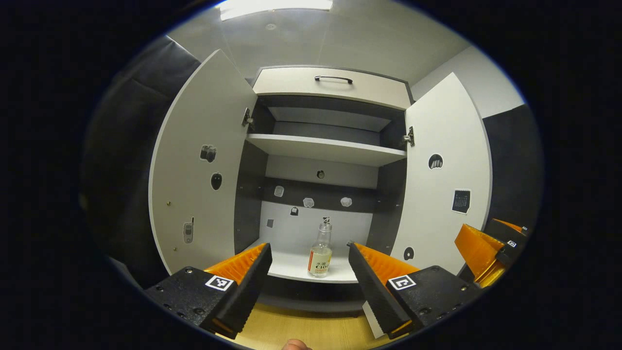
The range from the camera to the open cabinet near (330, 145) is 16.7 in.
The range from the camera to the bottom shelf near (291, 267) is 17.0 in.
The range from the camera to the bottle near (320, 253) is 14.5 in.
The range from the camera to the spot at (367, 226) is 24.3 in.
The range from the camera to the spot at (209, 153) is 10.3 in.
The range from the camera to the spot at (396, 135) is 18.2 in.
